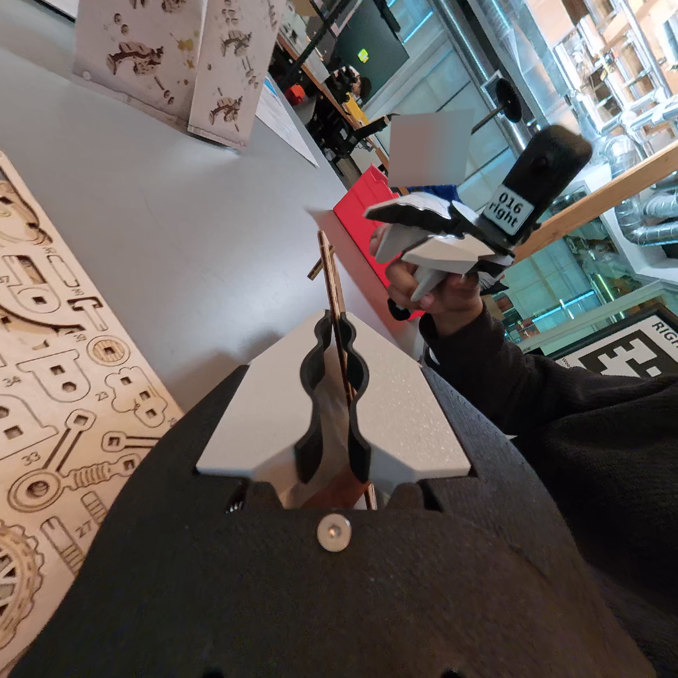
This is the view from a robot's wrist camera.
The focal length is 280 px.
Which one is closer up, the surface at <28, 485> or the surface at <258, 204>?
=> surface at <28, 485>
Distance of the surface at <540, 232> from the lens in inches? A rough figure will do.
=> 100
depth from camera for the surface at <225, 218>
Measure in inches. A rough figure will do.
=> 10
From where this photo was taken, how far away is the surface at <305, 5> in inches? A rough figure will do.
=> 82
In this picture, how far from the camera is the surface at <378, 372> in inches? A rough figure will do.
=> 4
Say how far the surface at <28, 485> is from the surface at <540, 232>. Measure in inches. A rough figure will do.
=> 128
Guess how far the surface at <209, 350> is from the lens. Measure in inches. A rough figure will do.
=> 7
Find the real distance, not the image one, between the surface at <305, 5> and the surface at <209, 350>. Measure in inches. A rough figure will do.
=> 123
